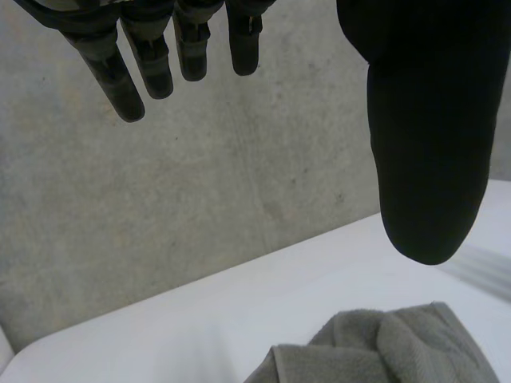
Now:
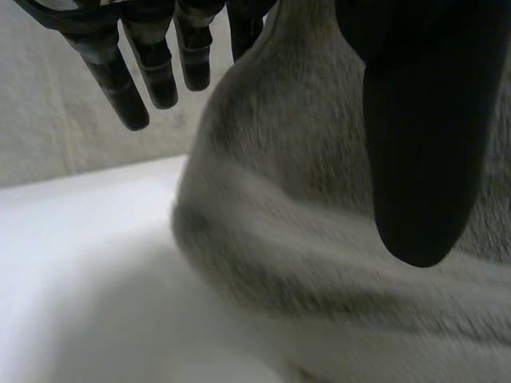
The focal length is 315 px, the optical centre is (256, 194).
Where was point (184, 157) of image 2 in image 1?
[345, 229]
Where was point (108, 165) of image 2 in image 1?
[291, 242]
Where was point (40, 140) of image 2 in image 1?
[250, 231]
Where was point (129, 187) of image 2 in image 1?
[320, 275]
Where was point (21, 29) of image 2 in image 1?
[239, 164]
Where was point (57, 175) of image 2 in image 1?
[260, 253]
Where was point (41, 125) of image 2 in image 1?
[250, 222]
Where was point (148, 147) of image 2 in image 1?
[317, 223]
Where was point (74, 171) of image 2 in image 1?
[270, 249]
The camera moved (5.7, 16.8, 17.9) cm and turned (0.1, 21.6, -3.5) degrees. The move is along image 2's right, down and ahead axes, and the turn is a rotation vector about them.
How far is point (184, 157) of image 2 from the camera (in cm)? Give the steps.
Match in image 1: (345, 229)
Lens distortion: small
Corrected for the turn = (345, 229) rotated by (-0.1, -21.6, 3.5) degrees = (222, 230)
Parallax in y = 230 - 157 = 73 px
Pixels from centre = 230 - 194 = 36 px
Depth = (focal length × move down - pixels from centre × move ahead) / parallax = (315 × 16.8 - 36 × 17.9) / 73 = (5292 - 644.4) / 73 = 4647.6 / 73 = 63.7 cm
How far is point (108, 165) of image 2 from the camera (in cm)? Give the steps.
Match in image 1: (291, 242)
Lens distortion: small
Corrected for the turn = (291, 242) rotated by (-0.1, -21.6, 3.5) degrees = (167, 242)
Parallax in y = 242 - 165 = 77 px
Pixels from centre = 242 - 194 = 48 px
Depth = (focal length × move down - pixels from centre × move ahead) / parallax = (315 × 16.8 - 48 × 17.9) / 77 = (5292 - 859.2) / 77 = 4432.8 / 77 = 57.6 cm
